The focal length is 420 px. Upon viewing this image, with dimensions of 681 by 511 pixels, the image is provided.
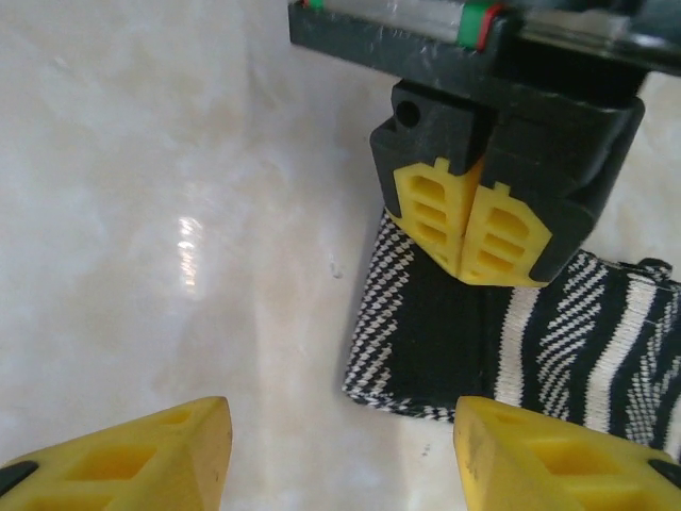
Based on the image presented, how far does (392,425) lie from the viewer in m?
0.148

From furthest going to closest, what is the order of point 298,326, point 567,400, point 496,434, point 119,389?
1. point 567,400
2. point 298,326
3. point 119,389
4. point 496,434

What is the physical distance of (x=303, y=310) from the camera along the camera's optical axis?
0.142m

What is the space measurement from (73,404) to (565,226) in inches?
5.20

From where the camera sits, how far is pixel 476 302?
0.155 meters

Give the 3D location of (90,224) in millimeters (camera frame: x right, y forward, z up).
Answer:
(-73, 122, 11)

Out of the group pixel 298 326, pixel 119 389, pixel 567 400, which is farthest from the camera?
pixel 567 400

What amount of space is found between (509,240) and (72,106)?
131mm

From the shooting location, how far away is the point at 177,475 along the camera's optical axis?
0.060m

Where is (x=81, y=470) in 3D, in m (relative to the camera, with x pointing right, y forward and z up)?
(-0.038, 0.061, -0.031)

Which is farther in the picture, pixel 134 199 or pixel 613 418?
pixel 613 418

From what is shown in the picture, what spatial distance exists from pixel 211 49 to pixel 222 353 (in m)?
0.103

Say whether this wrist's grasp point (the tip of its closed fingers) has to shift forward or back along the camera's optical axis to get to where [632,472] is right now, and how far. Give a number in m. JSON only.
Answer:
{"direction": "back", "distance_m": 0.031}

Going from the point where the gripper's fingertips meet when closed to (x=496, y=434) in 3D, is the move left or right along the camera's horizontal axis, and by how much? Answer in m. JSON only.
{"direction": "right", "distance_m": 0.027}

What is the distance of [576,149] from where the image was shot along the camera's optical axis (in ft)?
0.238

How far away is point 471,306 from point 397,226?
4.1 centimetres

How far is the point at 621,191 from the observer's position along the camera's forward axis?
0.217 meters

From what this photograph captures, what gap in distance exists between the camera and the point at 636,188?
221mm

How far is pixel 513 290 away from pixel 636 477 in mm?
104

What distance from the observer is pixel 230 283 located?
134mm

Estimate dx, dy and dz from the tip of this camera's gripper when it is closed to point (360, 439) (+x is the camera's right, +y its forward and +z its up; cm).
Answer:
(0.6, 5.0, -2.6)

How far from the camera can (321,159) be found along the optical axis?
0.153 meters

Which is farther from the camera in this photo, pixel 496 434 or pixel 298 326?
pixel 298 326

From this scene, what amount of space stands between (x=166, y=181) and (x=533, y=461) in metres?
0.122

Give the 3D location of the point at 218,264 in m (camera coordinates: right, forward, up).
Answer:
(-0.039, 0.134, -0.001)

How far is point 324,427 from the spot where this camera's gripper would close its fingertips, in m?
0.050

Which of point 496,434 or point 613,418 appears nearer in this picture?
point 496,434
